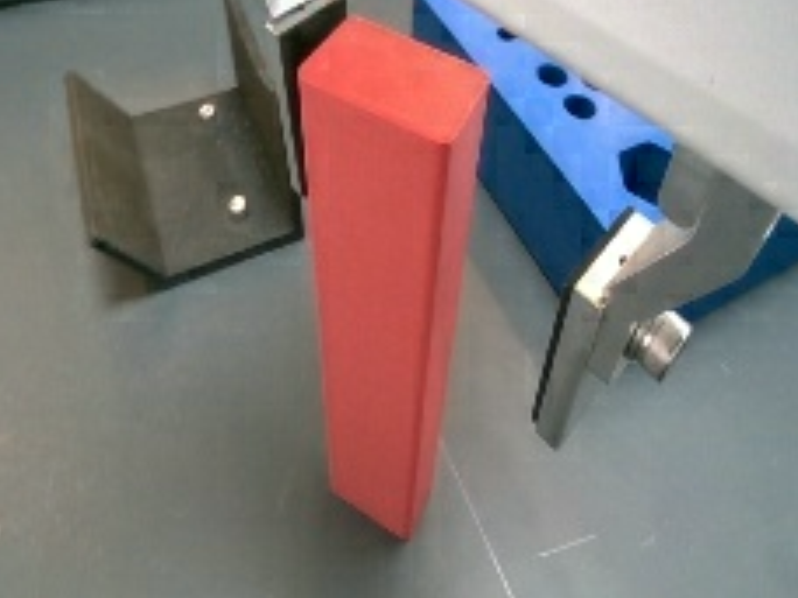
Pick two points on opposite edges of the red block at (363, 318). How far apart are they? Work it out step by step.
Physical size ~ 14.6 cm
Opposite edges: (342, 494), (399, 36)
Size in the image = sqrt((399 - 342)**2 + (494 - 36)**2) = 462 px
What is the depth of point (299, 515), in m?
0.238
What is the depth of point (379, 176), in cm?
12.9
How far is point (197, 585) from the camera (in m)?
0.222
